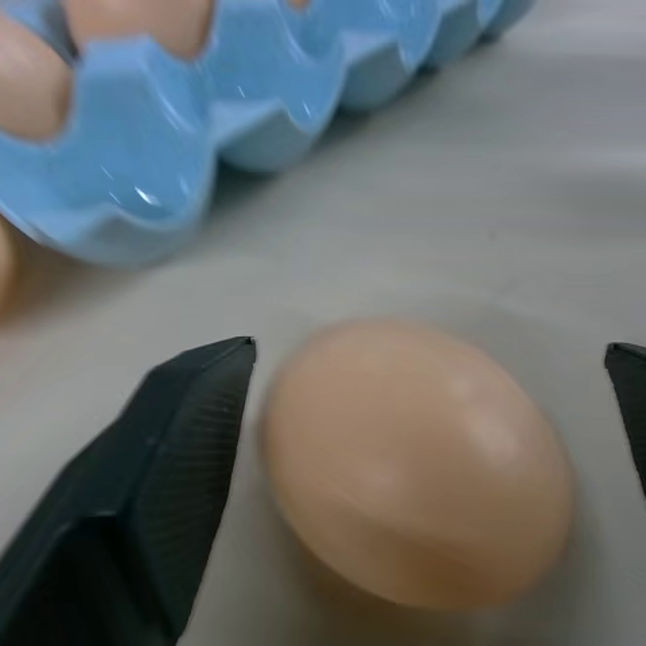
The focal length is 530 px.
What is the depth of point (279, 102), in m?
0.14
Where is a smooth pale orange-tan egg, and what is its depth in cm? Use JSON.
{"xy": [420, 477], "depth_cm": 7.7}
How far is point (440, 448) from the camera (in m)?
0.08
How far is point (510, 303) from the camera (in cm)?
13.4
